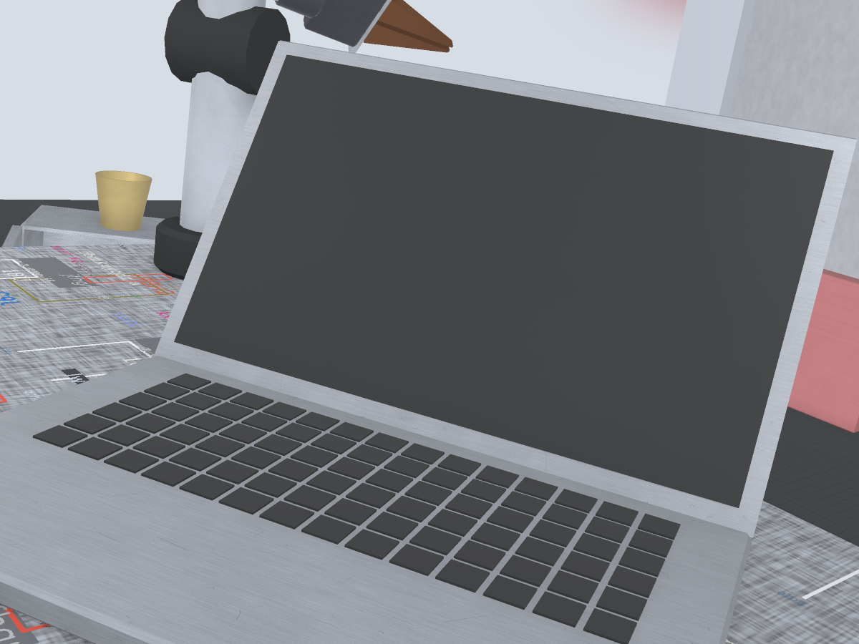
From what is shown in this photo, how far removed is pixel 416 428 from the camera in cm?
52.0

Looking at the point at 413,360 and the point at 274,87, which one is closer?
the point at 413,360

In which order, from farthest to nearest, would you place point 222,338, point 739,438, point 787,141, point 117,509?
point 222,338, point 787,141, point 739,438, point 117,509

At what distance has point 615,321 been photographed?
50.8 centimetres

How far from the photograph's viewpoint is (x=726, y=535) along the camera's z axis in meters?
0.459

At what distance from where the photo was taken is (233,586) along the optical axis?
1.181ft

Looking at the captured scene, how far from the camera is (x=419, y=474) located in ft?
1.545

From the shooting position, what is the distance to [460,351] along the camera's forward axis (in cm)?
52.5

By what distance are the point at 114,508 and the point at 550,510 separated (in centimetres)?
18.3

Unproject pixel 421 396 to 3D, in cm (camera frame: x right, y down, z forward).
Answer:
(-0.4, 3.8, 52.4)

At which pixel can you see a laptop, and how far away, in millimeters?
[440, 377], 524 millimeters

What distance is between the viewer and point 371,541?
0.404m

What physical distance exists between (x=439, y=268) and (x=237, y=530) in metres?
0.196

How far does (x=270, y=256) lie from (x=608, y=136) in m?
0.193

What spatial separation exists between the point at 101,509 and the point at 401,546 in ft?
0.381

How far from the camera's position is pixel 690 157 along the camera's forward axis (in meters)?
0.523

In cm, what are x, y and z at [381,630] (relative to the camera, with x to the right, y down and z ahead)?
(-1.6, 10.3, 34.8)

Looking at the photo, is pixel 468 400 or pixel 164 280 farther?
pixel 164 280
